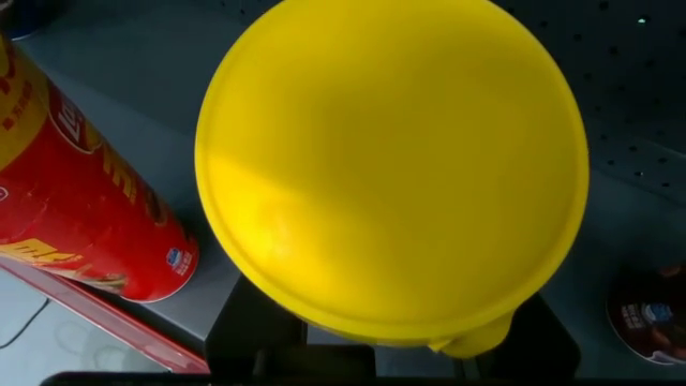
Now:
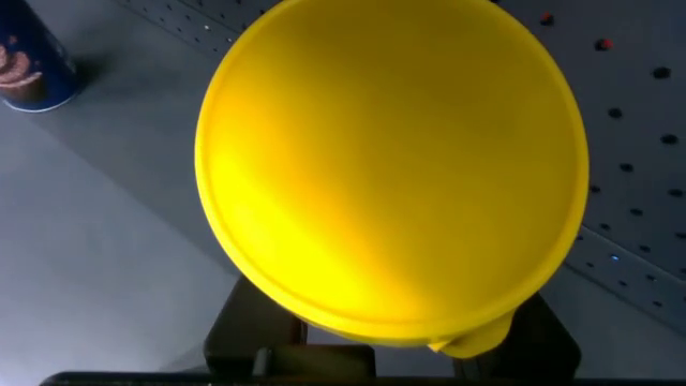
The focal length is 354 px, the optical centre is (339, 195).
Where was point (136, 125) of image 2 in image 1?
[109, 44]
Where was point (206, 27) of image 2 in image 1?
out of view
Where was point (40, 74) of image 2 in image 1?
[12, 2]
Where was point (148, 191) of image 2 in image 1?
[129, 90]
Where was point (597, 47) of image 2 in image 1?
out of view
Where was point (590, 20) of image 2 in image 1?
out of view
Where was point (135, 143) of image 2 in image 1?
[111, 57]
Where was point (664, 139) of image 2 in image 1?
out of view
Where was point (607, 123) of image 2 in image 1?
out of view
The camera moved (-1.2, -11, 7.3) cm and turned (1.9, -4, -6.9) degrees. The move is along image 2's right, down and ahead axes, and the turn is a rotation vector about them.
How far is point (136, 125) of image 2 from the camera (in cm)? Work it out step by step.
Same point in image 1: (109, 44)
Lens distortion: small
Without the rotation = (109, 44) rotated by (-1.9, 4, 6.9) degrees = (163, 40)
Shift in y = 40 - 125 = -85 px
Pixels from centre = 40 - 195 = -155 px
Depth = (focal length · move down - pixels from centre · move ahead) / shift = (354 · (-11) - (-155) · 7.3) / (-85) = (-3894 - (-1131.5)) / (-85) = -2762.5 / (-85) = 32.5 cm
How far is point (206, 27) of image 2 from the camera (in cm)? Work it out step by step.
Same point in image 1: out of view, so can't triangulate
Estimated depth ≈ 32.1 cm
